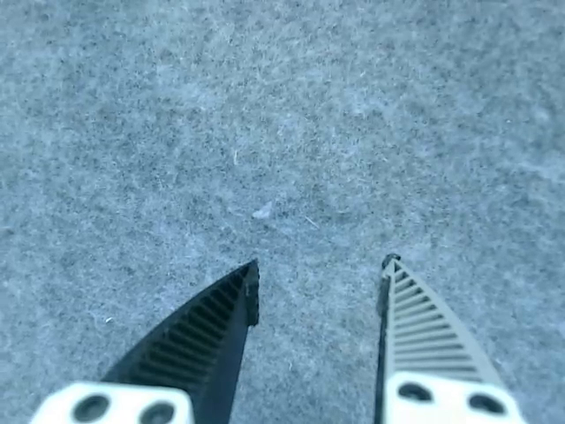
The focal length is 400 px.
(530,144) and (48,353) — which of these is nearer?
(530,144)

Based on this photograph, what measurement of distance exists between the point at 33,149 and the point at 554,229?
20.2 centimetres

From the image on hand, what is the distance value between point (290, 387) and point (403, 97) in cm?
11.5

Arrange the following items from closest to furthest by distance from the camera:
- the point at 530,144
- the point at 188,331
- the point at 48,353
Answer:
1. the point at 188,331
2. the point at 530,144
3. the point at 48,353

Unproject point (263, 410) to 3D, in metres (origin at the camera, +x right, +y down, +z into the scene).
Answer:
(-0.007, 0.074, 0.151)

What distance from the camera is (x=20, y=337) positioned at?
16.3cm

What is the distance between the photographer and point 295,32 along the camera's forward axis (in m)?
0.15

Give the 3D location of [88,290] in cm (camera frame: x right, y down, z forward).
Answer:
(-7.8, 3.1, 16.1)

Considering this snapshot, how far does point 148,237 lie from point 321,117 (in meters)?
0.08

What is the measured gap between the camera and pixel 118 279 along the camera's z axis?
160 mm

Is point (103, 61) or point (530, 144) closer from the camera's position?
point (530, 144)

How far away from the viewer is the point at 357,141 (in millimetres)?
148

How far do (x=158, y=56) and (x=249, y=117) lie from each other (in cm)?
4.5

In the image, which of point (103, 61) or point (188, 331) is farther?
point (103, 61)

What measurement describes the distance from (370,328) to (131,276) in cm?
9.5

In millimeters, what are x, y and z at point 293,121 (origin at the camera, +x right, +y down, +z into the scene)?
(4, -35, 151)

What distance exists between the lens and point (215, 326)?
0.335ft

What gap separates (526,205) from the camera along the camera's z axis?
140 mm

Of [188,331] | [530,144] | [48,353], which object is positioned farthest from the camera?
[48,353]

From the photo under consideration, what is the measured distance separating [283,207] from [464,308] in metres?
0.07

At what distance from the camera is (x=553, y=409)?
136 mm

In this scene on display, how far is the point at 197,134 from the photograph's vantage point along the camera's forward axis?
0.16 metres

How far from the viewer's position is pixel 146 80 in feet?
0.52
